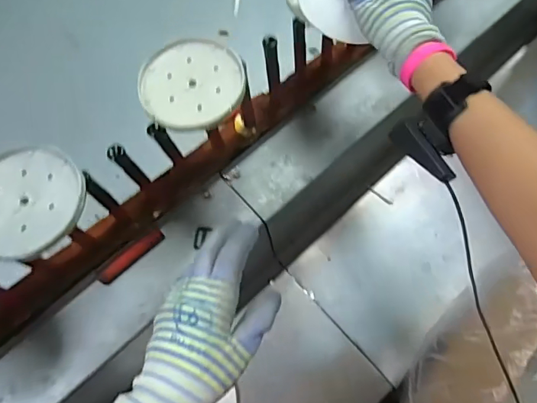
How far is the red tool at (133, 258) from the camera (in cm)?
60.0
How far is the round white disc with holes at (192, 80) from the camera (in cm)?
50.4
